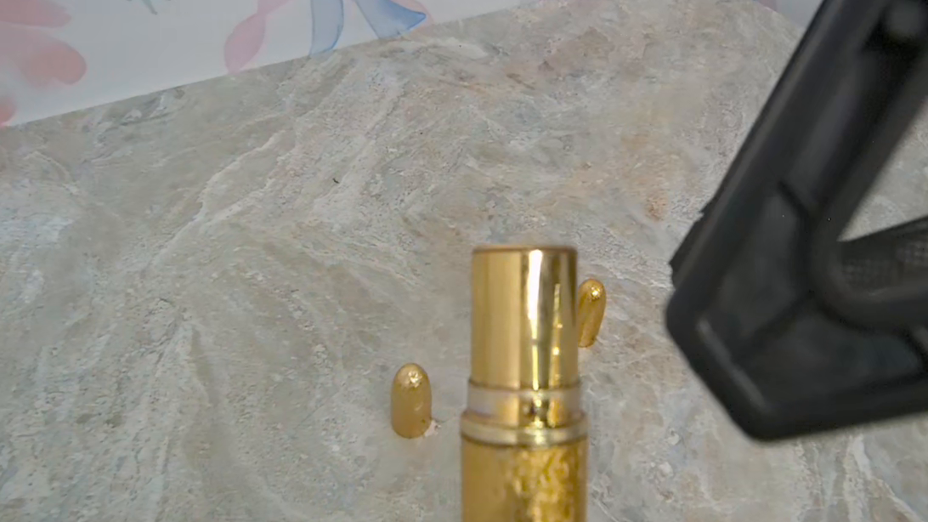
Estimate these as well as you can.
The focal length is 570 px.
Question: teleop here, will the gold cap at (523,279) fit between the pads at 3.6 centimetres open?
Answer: Yes.

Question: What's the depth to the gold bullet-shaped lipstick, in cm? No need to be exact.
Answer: 8 centimetres.

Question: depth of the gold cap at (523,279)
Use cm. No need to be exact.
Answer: 8 centimetres.

